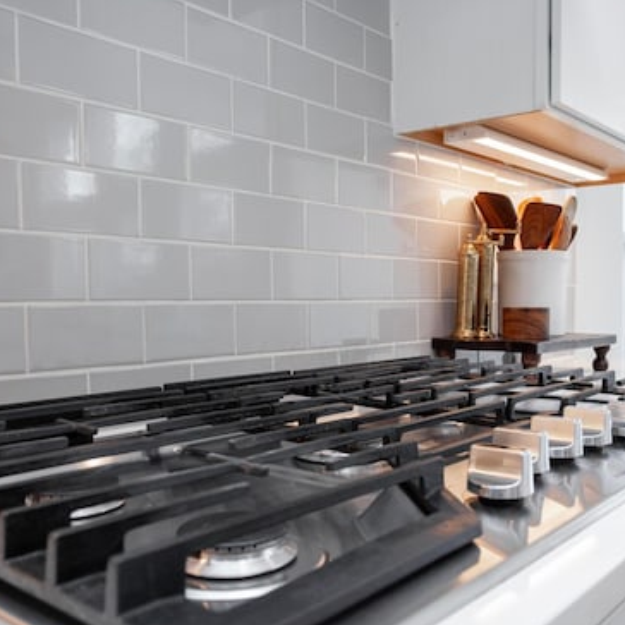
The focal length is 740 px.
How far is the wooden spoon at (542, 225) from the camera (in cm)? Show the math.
Edge pixels: (540, 201), (540, 249)
Actual span across the line of sight ≈ 10.8 cm
Span in the image = 249 − 201 = 48 px
Depth = focal length × actual span / span in the image = 740 × 10.8 / 48 = 166.5 cm
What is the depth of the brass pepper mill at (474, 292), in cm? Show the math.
Edge pixels: (482, 231), (479, 339)
Actual span across the line of sight ≈ 23.3 cm
Span in the image = √((482 − 479)² + (339 − 231)²) = 108 px
Depth = focal length × actual span / span in the image = 740 × 23.3 / 108 = 159.6 cm
